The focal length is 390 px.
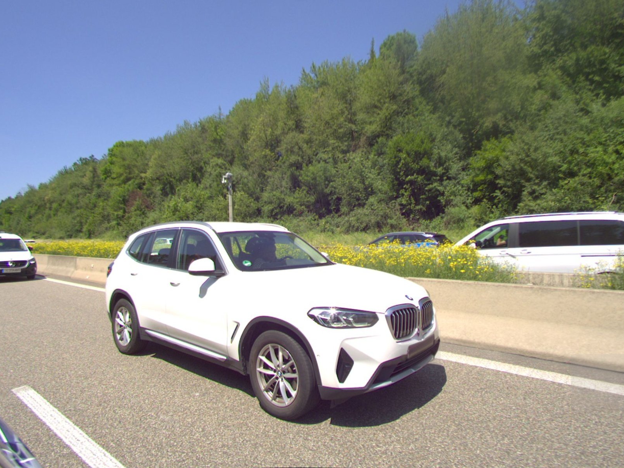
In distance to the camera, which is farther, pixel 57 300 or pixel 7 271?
pixel 7 271

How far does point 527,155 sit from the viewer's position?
2879 cm

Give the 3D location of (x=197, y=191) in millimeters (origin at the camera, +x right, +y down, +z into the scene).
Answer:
(-18231, -6563, 61552)

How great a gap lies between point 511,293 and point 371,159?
3688 centimetres

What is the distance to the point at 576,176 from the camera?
30447 mm

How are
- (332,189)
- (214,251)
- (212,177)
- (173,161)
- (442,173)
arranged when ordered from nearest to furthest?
1. (214,251)
2. (442,173)
3. (332,189)
4. (212,177)
5. (173,161)

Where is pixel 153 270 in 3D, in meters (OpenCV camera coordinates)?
(-1.94, 0.43, 4.73)

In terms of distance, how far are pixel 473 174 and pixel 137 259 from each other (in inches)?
1354

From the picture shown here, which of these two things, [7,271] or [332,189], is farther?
[332,189]

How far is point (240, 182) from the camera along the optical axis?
57.2 m

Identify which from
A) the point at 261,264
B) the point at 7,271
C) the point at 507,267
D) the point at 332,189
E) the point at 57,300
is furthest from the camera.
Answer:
the point at 332,189

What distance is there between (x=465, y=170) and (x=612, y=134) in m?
10.8

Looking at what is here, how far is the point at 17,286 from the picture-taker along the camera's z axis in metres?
12.6

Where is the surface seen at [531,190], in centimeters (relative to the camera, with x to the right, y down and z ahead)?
(1547, -299, 2770)

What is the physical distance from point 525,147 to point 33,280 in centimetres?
2985

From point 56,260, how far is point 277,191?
113ft

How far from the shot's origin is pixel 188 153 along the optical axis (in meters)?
74.3

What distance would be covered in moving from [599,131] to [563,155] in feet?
7.95

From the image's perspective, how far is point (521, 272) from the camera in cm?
581

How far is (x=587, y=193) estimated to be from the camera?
2606 centimetres

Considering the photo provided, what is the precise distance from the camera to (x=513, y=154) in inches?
1135

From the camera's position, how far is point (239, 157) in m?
68.9

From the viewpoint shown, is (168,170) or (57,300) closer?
(57,300)
